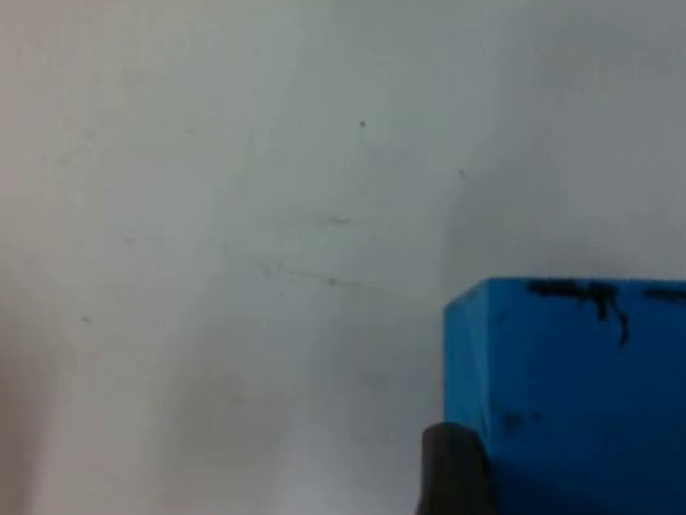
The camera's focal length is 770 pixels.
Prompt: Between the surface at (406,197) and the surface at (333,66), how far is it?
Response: 1.3 in

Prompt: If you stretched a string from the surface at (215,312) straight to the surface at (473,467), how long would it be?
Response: 3.1 in

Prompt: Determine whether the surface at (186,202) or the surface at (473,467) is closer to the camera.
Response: the surface at (473,467)

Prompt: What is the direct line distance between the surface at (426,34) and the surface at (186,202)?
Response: 2.5 in

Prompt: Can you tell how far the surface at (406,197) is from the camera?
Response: 6.5 in

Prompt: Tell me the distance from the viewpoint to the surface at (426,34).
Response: 6.7 in

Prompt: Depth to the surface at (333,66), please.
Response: 6.7 in

